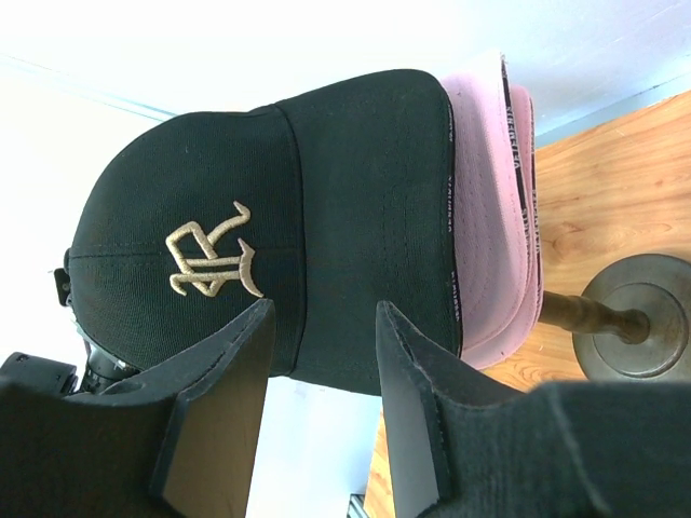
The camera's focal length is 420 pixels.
Query: How far are the tips of the gripper jaws from the black hat at 306,202? Give it in centimetres. Tell me briefly.
Result: Measured at the fingertips, my distance to the black hat at 306,202 is 6.6 centimeters.
